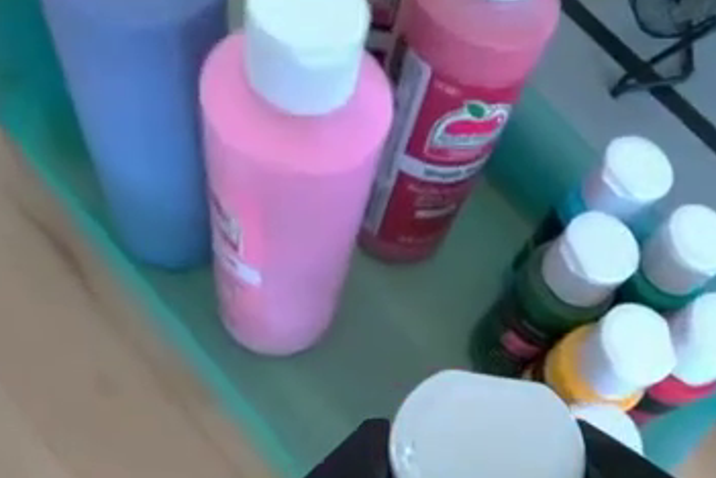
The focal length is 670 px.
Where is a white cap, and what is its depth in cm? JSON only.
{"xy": [307, 7], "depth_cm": 14.6}
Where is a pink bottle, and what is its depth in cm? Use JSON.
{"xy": [292, 82], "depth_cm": 15.3}
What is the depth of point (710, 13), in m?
1.427
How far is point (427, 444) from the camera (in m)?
0.091
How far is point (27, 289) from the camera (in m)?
0.270
